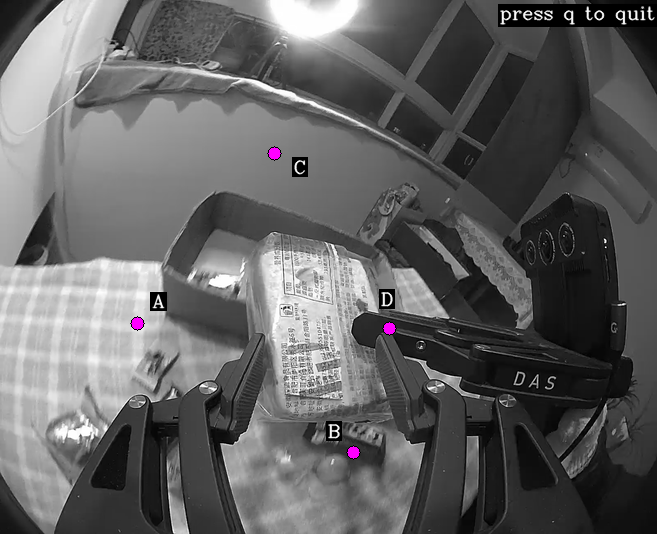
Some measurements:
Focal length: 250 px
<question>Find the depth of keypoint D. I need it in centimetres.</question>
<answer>12</answer>
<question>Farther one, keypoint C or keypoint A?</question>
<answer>keypoint C</answer>
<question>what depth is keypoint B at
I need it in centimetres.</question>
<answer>20</answer>
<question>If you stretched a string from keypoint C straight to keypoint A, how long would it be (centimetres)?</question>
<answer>58</answer>
